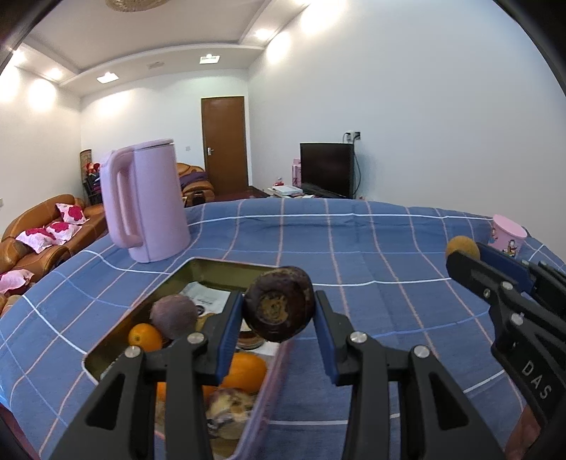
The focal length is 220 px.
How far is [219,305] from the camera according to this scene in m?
0.247

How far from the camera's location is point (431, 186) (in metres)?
1.033

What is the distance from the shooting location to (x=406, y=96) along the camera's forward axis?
3.207ft

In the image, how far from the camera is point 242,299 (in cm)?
11.6

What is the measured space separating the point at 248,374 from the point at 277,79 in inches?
131.00

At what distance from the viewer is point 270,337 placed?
0.106 m

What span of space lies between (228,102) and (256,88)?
700 millimetres

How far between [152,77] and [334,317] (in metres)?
4.805

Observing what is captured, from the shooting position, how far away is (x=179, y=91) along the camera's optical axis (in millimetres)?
3110

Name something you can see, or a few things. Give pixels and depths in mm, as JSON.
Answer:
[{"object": "open tin", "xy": [227, 266], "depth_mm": 258}, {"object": "dark fruit", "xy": [278, 308], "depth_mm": 105}]

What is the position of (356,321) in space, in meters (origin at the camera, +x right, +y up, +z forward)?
(0.087, -0.087, 0.214)

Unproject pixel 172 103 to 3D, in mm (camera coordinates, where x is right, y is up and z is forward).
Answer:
(-1980, 2636, 3140)

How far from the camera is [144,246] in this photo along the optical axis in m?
0.336

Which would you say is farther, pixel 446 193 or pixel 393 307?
pixel 446 193

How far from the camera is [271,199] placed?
0.453 metres

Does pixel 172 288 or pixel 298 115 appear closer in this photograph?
pixel 172 288

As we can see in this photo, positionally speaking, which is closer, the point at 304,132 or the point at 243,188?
the point at 304,132

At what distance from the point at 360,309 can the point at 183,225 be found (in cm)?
34.4
